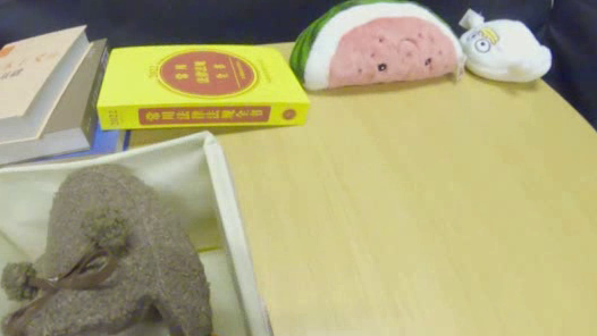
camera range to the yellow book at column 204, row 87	44.5 cm
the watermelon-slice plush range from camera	50.6 cm
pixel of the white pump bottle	no white pump bottle visible
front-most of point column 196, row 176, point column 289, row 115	point column 196, row 176
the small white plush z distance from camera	58.1 cm
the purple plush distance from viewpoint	no purple plush in view
